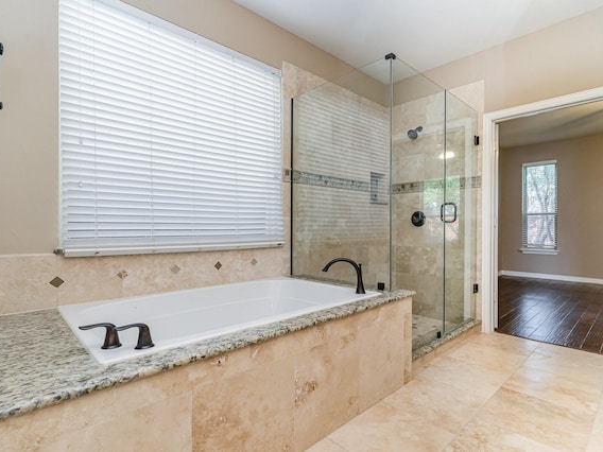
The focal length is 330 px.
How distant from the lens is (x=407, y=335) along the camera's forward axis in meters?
1.93

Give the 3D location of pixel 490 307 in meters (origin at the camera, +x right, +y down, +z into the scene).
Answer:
(1.70, 0.73, 2.87)

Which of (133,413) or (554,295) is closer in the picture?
(133,413)

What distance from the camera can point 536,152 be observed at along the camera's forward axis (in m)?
5.73

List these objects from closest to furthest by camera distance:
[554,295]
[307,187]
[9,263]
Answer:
[9,263] → [307,187] → [554,295]

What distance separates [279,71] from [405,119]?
1186 mm

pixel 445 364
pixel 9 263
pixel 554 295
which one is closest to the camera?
pixel 9 263

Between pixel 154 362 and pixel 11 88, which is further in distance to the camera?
pixel 11 88

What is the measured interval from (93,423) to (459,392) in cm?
180

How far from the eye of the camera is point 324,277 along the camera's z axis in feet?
8.51

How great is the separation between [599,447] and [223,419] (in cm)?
160

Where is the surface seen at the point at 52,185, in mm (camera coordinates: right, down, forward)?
(-1215, -200, 1659)

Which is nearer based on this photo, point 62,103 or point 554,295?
point 62,103

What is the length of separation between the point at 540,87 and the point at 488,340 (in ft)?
6.93

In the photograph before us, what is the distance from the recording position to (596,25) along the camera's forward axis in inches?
90.7

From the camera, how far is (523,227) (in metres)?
5.94

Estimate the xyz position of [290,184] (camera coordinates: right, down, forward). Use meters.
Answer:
(-0.09, -0.34, 2.69)

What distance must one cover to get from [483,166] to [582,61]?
99 centimetres

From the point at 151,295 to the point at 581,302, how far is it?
15.6 feet

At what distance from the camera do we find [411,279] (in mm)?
2818

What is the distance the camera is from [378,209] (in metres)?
2.73

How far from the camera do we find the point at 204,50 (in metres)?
2.18

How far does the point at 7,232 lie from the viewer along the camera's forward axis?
1559 millimetres
